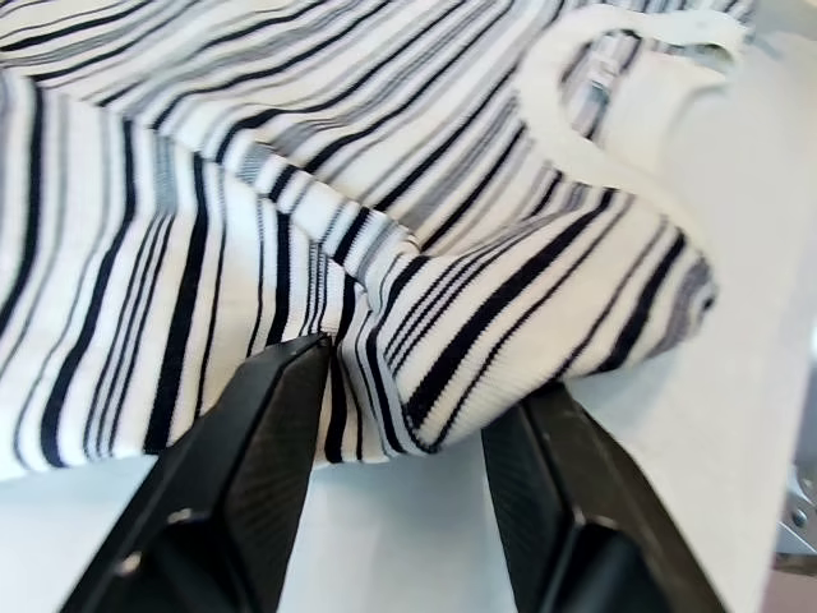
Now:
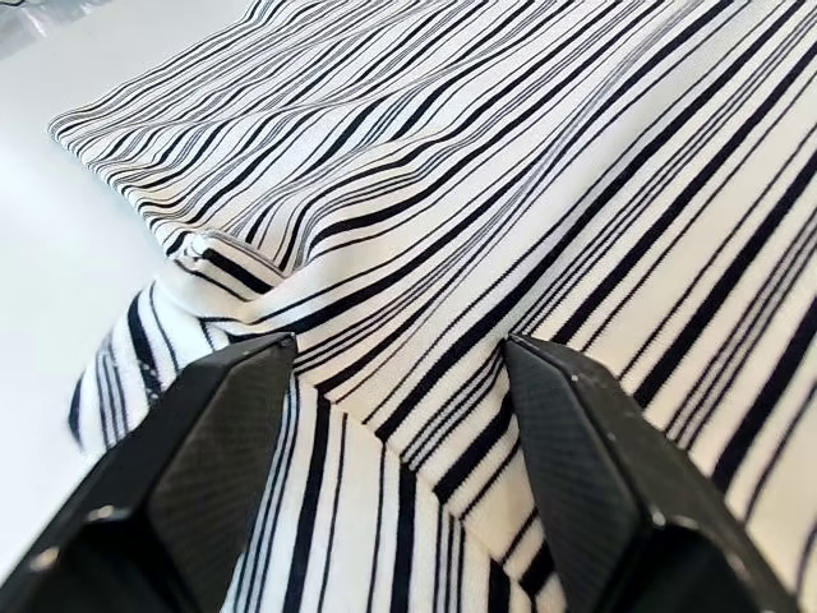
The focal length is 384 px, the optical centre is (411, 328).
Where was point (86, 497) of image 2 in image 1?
on the gripper
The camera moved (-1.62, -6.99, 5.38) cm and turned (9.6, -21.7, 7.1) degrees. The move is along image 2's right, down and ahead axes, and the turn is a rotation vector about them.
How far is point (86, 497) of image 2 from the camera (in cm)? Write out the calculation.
In image 1: it moves with the camera, so can't triangulate
Depth by eye ~ 5.1 cm
